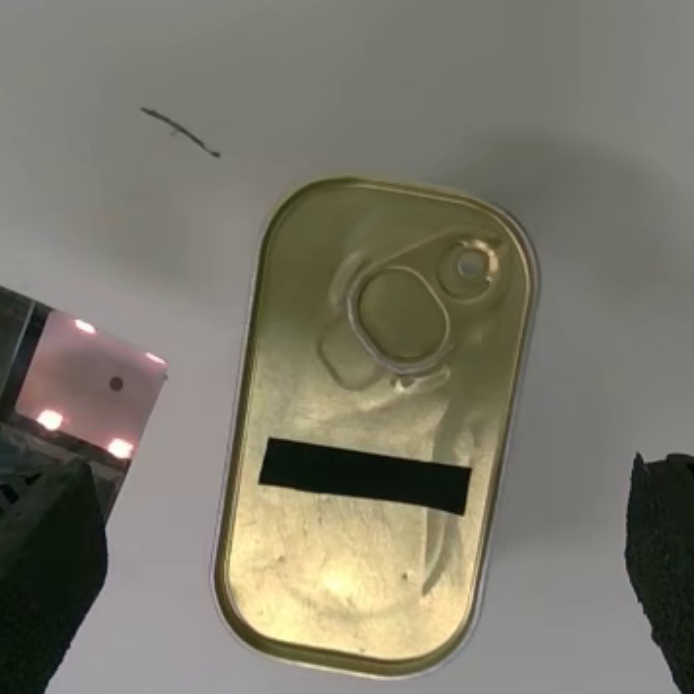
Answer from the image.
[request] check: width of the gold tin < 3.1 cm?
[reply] no
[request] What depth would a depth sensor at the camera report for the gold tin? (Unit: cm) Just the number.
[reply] 19.8
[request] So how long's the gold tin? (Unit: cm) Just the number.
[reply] 12.9
